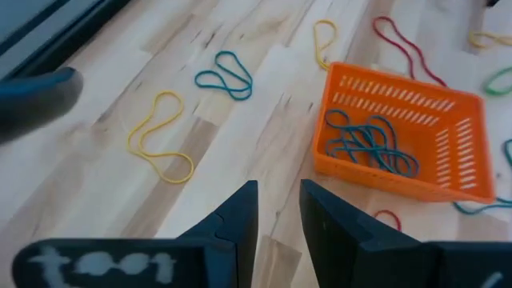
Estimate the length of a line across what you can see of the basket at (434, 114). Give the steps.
Real size ~ 11.4 cm
Edges: (397, 193), (423, 83)
Apparent size = sqrt((423 - 397)**2 + (193 - 83)**2) = 113 px
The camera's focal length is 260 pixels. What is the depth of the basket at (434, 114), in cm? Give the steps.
Distance from the camera = focal length * real size / apparent size = 260 * 11.4 / 113 = 26.2 cm
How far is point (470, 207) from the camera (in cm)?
26.2
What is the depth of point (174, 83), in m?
0.320
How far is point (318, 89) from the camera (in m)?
0.323
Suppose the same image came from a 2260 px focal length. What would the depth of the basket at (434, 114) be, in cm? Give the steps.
Distance from the camera = focal length * real size / apparent size = 2260 * 11.4 / 113 = 228.0 cm
